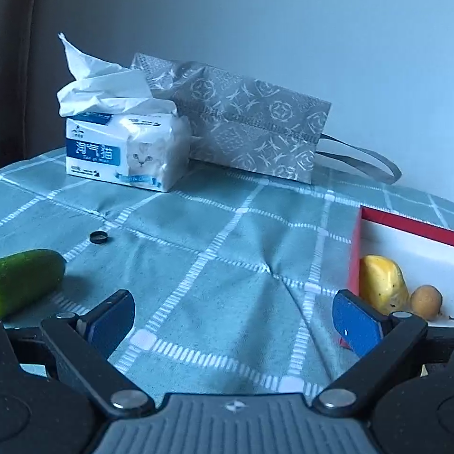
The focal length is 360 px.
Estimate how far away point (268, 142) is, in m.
0.476
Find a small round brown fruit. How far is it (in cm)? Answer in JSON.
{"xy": [426, 299], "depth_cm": 23.1}
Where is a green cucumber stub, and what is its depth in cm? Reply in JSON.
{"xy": [2, 286], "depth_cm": 16.8}
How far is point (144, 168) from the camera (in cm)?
37.3
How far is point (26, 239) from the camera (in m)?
0.254
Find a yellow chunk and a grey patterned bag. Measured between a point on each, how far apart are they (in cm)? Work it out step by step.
Yellow chunk: pixel (381, 280), depth ≈ 23.8 cm
Grey patterned bag: pixel (247, 124), depth ≈ 48.0 cm
Offset across the image ≈ 19.1 cm
Depth offset = 48.0 - 23.8 = 24.2 cm
Total distance = √(offset across the image² + depth offset²) = √(19.1² + 24.2²) = 30.8 cm
